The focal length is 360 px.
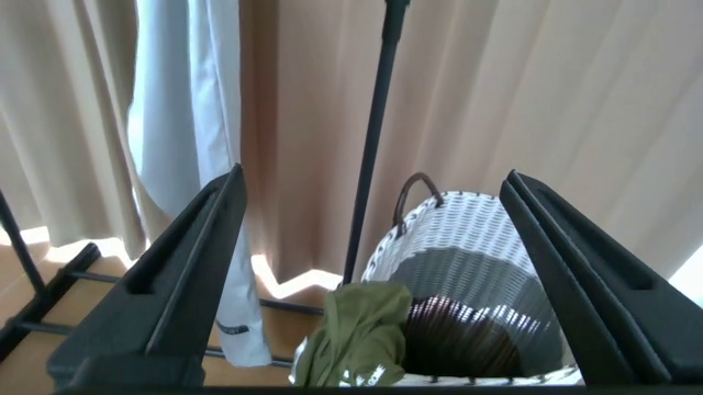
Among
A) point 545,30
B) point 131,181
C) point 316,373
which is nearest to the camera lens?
point 316,373

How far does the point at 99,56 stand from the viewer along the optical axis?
0.650 m

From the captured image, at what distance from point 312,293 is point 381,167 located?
465 millimetres

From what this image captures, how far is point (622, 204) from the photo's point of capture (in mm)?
807

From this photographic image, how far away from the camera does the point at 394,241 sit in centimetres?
58.2

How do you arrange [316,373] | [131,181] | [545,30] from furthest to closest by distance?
[131,181]
[545,30]
[316,373]

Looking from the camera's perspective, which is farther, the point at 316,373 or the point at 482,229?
the point at 482,229

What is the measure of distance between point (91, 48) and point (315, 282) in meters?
0.766

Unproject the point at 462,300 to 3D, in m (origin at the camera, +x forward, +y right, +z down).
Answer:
(0.878, 0.278, 0.249)

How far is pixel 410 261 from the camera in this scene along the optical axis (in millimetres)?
743

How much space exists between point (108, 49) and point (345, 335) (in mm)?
654

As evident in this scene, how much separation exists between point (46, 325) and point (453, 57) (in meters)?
1.058

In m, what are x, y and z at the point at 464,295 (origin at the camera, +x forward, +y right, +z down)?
(0.872, 0.279, 0.237)

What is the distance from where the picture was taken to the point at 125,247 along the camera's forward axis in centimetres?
91.2

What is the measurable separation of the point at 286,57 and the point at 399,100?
22.7 centimetres

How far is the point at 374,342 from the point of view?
406 millimetres

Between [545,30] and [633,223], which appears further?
[633,223]

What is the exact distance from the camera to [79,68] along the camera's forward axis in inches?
25.23

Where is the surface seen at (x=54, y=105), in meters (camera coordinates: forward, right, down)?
(0.712, -0.604, -0.191)

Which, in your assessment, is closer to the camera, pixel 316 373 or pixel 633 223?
pixel 316 373

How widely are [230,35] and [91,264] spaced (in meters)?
0.948

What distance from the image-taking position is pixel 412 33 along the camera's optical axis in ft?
1.992

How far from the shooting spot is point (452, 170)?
0.752m
